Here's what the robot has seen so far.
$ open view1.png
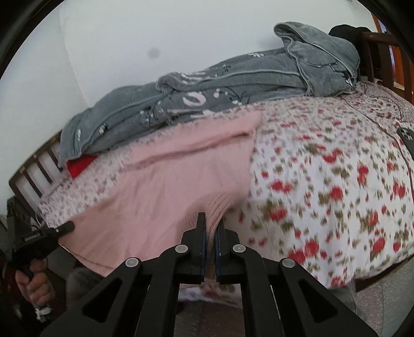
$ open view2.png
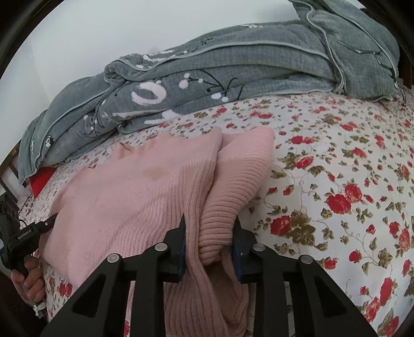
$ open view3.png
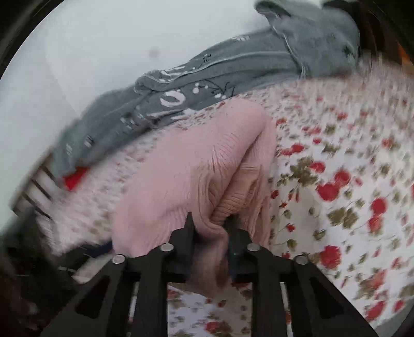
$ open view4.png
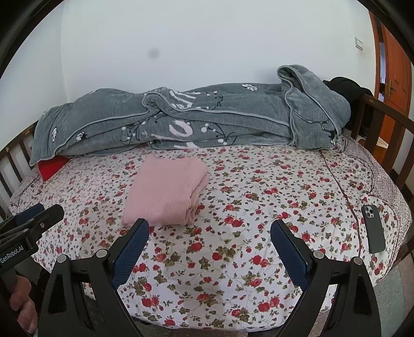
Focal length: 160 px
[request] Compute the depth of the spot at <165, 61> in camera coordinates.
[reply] 71.0 centimetres
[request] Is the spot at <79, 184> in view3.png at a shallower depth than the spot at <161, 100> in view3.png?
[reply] no
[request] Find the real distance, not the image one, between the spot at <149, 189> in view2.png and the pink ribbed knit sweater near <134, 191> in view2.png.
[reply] 2.3 centimetres
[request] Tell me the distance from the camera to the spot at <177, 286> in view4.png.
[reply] 24.2 centimetres
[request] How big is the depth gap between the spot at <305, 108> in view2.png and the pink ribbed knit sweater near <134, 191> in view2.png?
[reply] 6.3 centimetres
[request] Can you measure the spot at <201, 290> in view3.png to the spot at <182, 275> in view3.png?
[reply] 3.8 centimetres
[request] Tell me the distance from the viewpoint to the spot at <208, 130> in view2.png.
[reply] 26.8 centimetres
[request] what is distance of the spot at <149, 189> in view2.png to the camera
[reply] 16.2 centimetres
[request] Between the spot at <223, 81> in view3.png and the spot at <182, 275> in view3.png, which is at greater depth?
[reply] the spot at <223, 81> in view3.png
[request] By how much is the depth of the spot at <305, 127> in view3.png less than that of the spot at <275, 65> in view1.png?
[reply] 26.2 centimetres
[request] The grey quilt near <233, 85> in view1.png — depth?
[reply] 53.9 centimetres
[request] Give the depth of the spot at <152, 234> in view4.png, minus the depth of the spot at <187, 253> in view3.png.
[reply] 24.8 centimetres
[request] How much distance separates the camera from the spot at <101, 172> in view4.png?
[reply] 55.1 centimetres
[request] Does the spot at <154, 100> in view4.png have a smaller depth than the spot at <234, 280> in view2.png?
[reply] no
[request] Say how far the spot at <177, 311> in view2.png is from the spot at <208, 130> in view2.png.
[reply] 25.5 centimetres
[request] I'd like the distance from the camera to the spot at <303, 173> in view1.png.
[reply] 19.4 centimetres
